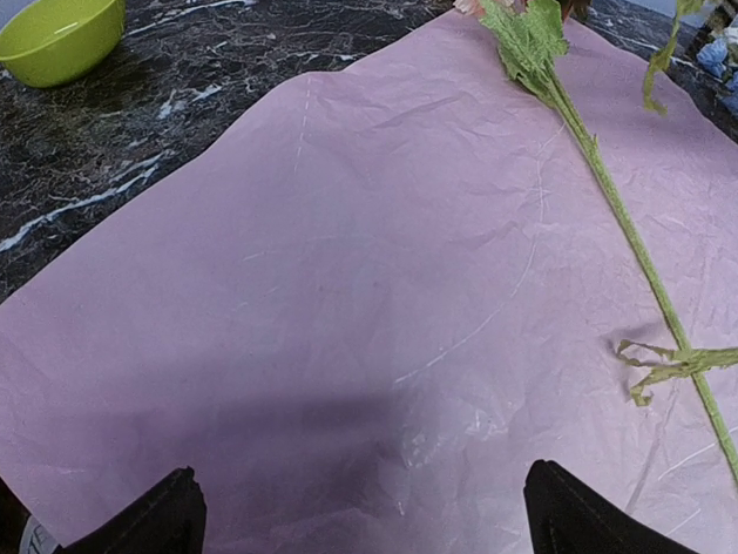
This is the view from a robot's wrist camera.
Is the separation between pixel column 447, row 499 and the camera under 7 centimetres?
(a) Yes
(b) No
(b) No
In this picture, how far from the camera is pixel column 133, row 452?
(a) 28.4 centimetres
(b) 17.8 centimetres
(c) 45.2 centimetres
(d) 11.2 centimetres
(d) 11.2 centimetres
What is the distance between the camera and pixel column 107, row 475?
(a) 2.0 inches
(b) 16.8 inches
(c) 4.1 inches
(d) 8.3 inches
(c) 4.1 inches
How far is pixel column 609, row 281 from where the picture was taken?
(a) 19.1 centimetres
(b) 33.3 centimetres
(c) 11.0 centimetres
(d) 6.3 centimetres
(a) 19.1 centimetres
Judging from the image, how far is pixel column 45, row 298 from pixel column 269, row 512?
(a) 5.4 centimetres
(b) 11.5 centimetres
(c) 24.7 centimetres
(b) 11.5 centimetres
